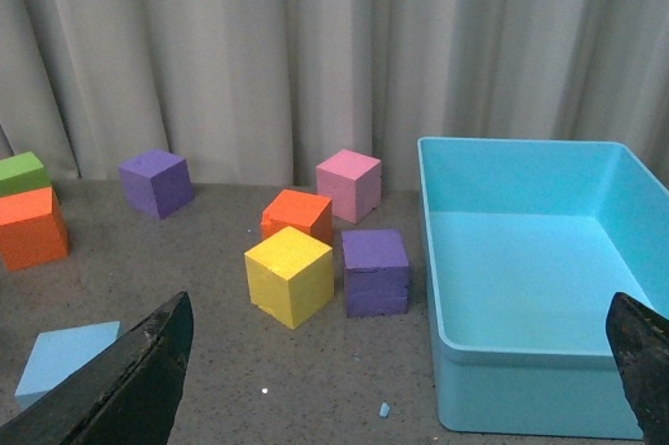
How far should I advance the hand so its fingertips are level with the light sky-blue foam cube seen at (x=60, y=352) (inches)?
7.4
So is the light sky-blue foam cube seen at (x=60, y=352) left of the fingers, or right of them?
left
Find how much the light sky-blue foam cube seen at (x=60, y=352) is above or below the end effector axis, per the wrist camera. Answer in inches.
8.7 down
